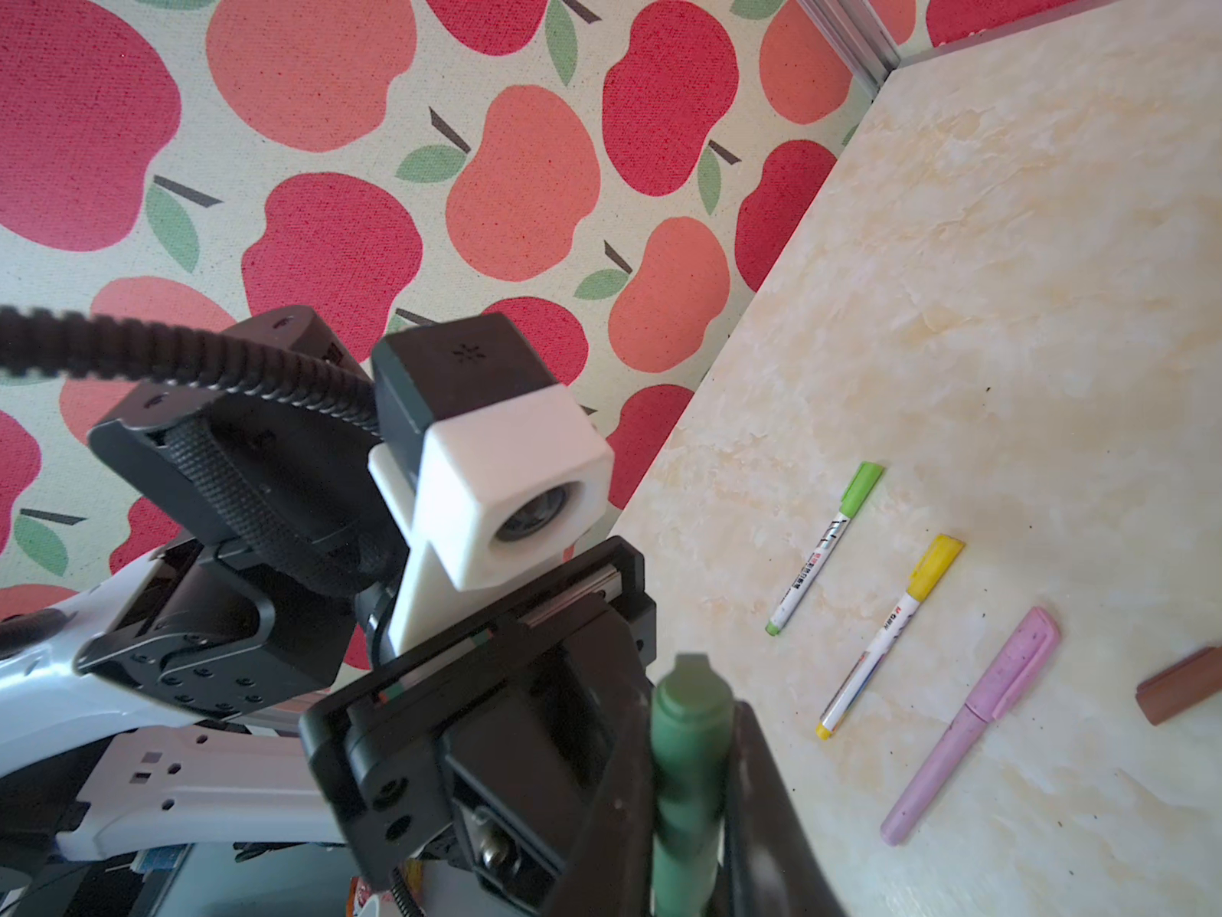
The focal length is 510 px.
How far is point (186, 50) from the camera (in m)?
0.424
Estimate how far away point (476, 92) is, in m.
0.508
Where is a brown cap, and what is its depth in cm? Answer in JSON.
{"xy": [1195, 682], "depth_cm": 20.2}
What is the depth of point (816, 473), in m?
0.422
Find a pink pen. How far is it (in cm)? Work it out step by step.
Position in the image: (972, 725)
Opposite edges: (889, 844), (1050, 617)
Size in pixels = √((1050 - 889)² + (844 - 617)²) = 278 px
Physical size ≈ 13.6 cm
Depth = focal length · physical size / size in pixels = 510 · 13.6 / 278 = 24.9 cm
